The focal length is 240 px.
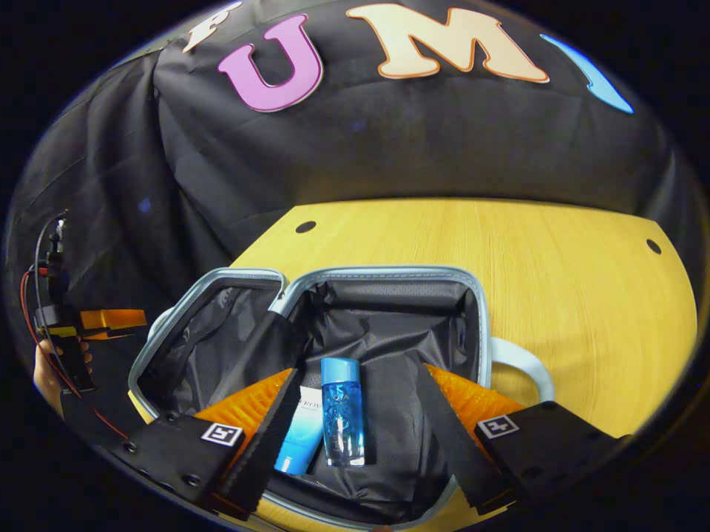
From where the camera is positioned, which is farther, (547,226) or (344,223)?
(344,223)

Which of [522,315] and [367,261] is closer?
[522,315]

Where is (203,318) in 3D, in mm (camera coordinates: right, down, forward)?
(-270, 104, 350)

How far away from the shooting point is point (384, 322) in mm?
291

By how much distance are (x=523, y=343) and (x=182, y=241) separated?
94.1 centimetres

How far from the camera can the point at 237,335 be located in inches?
11.98

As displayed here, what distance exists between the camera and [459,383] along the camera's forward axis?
108 mm

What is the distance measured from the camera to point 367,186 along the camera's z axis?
0.575 m

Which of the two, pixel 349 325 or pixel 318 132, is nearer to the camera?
pixel 349 325

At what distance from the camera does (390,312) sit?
0.299 m

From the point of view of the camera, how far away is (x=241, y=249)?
2.607 ft

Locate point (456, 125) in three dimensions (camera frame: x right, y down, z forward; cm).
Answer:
(21.4, -33.9, 38.6)

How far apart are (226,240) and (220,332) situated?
1.835 feet

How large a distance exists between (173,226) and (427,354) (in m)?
0.826

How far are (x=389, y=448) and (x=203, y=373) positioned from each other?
0.897 ft

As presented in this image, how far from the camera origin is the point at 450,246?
1.304 feet

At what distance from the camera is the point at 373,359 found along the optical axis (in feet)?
0.851
